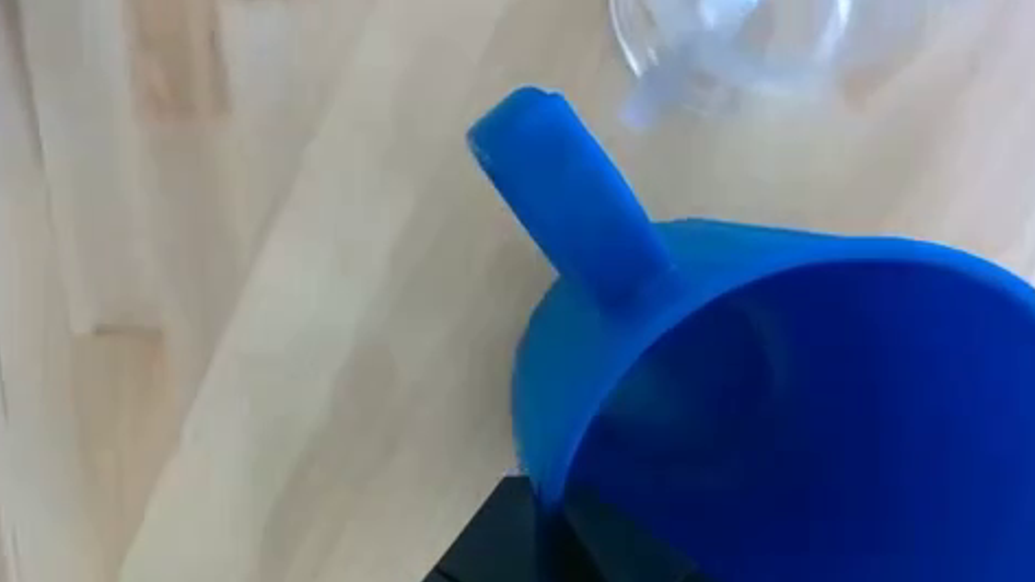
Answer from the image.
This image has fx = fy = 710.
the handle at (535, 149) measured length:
32 mm.
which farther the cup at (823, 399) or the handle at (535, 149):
The cup.
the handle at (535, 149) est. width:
15 mm.
